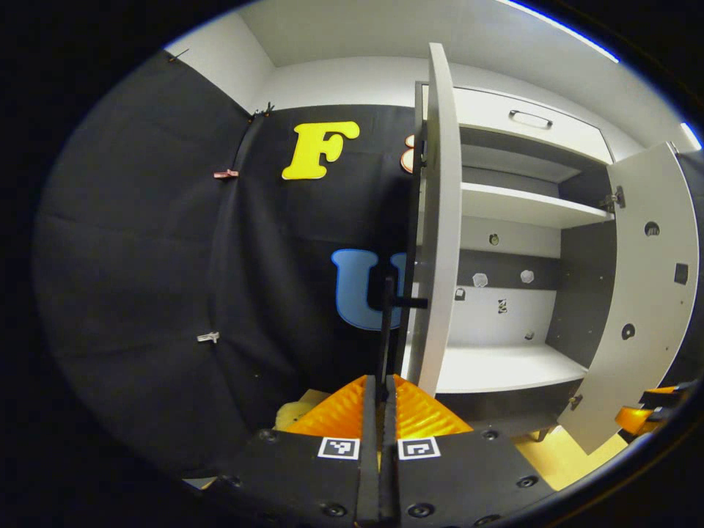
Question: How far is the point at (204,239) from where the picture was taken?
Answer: roughly 78.0 cm

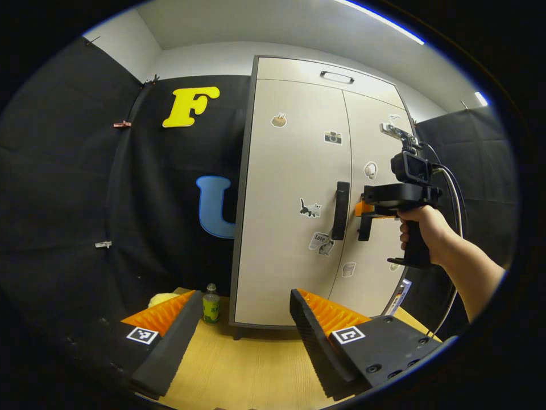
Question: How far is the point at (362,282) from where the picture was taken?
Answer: roughly 44.0 cm

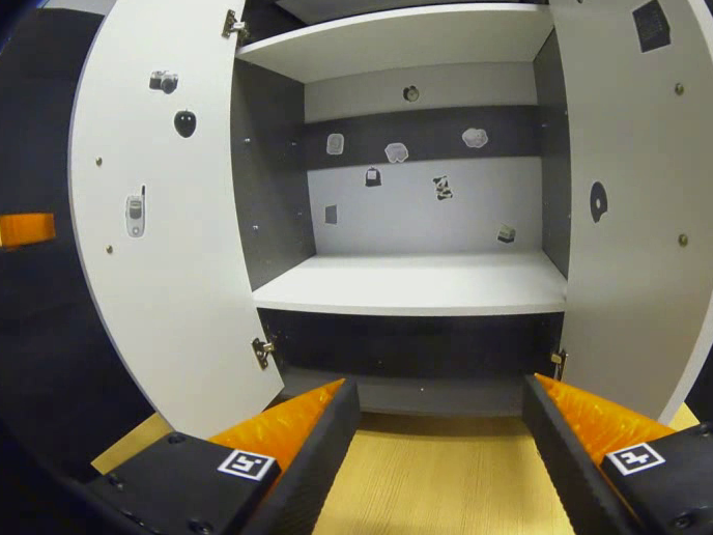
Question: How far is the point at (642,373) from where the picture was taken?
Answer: roughly 15.4 cm

